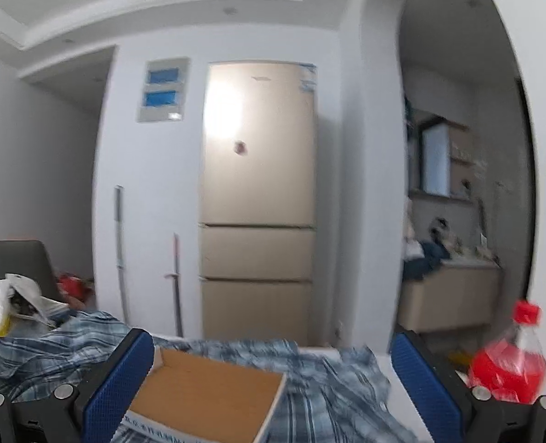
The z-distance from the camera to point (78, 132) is 2.85 m.
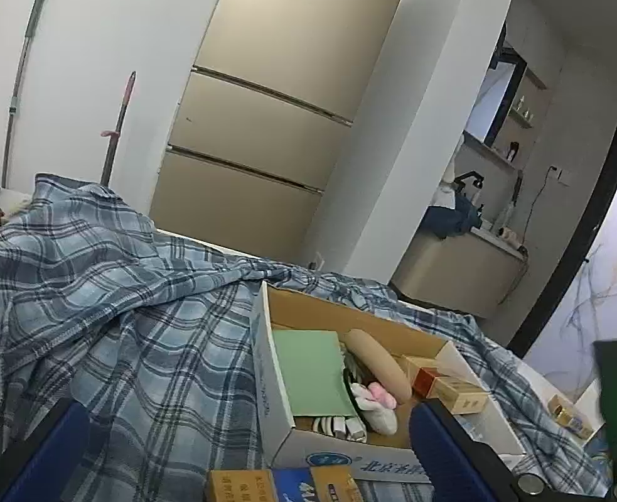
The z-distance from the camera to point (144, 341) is 0.27 m.
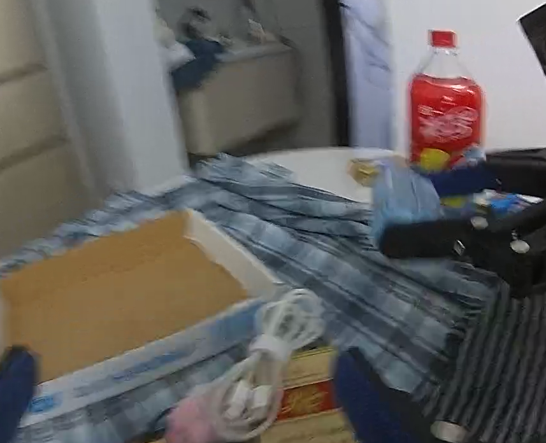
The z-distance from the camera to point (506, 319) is 0.23 m.
